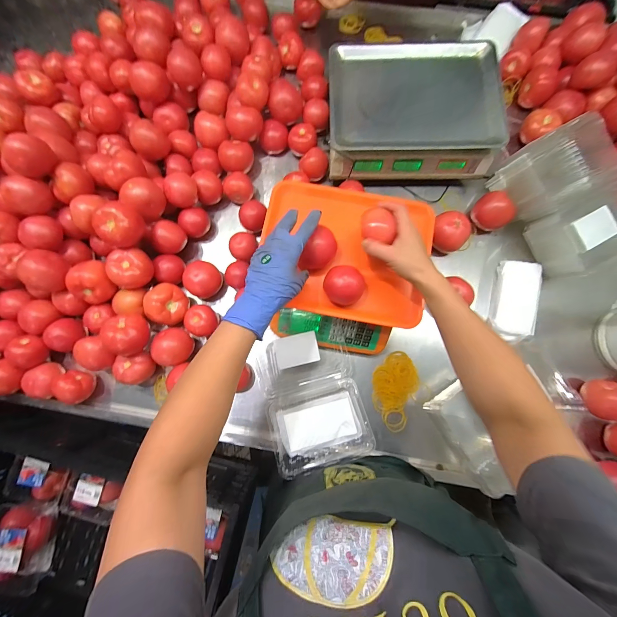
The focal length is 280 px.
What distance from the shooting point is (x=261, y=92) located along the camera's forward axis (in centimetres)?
58.1

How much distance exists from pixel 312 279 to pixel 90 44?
734 millimetres

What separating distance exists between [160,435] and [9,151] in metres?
0.56

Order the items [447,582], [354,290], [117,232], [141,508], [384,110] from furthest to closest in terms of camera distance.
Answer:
[384,110] → [117,232] → [354,290] → [141,508] → [447,582]

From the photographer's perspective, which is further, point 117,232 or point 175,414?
point 117,232

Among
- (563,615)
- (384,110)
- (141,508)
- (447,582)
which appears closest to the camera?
(563,615)

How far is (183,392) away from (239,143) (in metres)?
0.52

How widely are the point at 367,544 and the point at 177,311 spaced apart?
1.593ft

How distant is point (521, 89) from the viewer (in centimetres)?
62.9

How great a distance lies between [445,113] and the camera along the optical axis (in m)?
0.56

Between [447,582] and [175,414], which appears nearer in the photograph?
[447,582]

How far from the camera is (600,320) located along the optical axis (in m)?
0.58

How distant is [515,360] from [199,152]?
0.68 meters

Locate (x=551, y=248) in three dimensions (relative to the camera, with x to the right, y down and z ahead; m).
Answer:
(0.474, -0.116, 0.556)

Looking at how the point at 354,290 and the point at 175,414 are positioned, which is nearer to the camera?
the point at 175,414

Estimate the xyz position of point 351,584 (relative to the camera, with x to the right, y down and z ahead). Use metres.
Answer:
(0.032, 0.205, 0.211)

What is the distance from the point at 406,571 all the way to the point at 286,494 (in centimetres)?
31.5

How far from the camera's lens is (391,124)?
0.57 m

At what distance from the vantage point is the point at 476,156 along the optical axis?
22.04 inches

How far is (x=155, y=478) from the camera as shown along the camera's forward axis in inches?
9.92

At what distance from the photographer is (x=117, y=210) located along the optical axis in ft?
1.59

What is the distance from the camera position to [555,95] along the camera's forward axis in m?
0.61

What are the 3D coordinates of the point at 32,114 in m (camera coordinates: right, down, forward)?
(-0.534, -0.377, 0.552)
